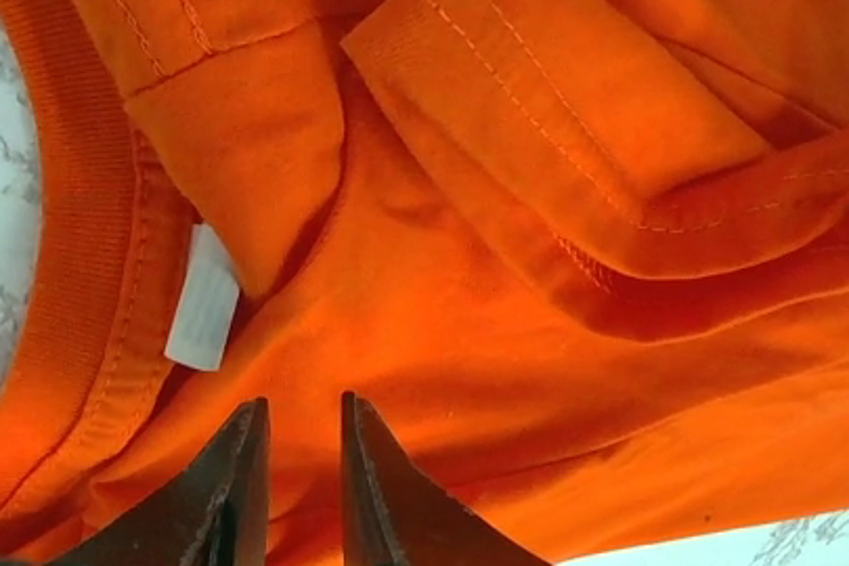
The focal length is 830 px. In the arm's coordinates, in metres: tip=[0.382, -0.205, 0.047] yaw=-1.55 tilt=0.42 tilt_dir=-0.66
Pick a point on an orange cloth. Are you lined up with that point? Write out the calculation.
Orange cloth: at (560, 116)
Where the gripper would land: (277, 364)
Error right in the picture ~ 0.049 m
Error up in the picture ~ 0.049 m
Picture right, in the arm's axes = (cos(yaw), sin(yaw)) = (cos(-1.55), sin(-1.55)) = (0.021, -1.000)
Picture up, in the arm's axes = (-sin(yaw), cos(yaw)) = (1.000, 0.021)
Move = error right * picture right + error up * picture up = 0.049 * (0.021, -1.000) + 0.049 * (1.000, 0.021) = (0.050, -0.048) m
Goal = tip + move = (0.382, -0.205) + (0.050, -0.048) = (0.432, -0.253) m
Distance to move = sqrt(0.050**2 + (-0.048)**2) = 0.069 m
Lined up (within 0.02 m)? 0.069 >= 0.02, so no
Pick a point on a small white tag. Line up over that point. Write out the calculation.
Small white tag: at (206, 305)
Where the gripper would land: (277, 364)
Error right in the picture ~ -0.014 m
Error up in the picture ~ 0.019 m
Picture right, in the arm's axes = (cos(yaw), sin(yaw)) = (cos(-1.55), sin(-1.55)) = (0.021, -1.000)
Picture up, in the arm's axes = (-sin(yaw), cos(yaw)) = (1.000, 0.021)
Move = error right * picture right + error up * picture up = -0.014 * (0.021, -1.000) + 0.019 * (1.000, 0.021) = (0.019, 0.014) m
Goal = tip + move = (0.382, -0.205) + (0.019, 0.014) = (0.401, -0.191) m
Distance to move = sqrt(0.019**2 + 0.014**2) = 0.024 m
Lined up already (within 0.02 m)? 0.024 >= 0.02, so no
